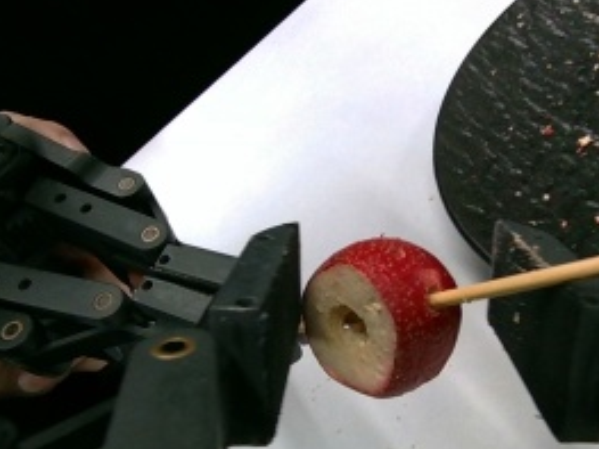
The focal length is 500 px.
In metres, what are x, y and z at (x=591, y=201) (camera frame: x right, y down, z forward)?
(0.093, -0.007, 0.148)

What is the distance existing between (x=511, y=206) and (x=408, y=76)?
0.153m

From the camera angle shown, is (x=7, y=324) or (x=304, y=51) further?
(x=304, y=51)

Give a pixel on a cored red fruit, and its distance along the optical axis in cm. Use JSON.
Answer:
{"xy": [388, 315], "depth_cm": 8.3}

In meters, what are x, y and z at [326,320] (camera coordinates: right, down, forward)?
(0.005, 0.018, 0.094)

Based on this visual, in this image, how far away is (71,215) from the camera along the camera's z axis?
14.8 centimetres

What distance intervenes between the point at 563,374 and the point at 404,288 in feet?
0.093

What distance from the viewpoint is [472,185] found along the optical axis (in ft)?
0.576

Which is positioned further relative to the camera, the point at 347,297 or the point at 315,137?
the point at 315,137

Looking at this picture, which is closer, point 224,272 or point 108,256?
point 224,272

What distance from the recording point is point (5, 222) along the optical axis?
15.7 centimetres

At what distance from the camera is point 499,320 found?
0.277 feet

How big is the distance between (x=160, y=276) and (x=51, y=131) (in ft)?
0.259

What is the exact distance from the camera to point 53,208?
5.93 inches

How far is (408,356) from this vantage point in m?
0.084

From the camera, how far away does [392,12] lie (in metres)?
0.360

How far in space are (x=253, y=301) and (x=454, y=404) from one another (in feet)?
0.343

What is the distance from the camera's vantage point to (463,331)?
164 mm
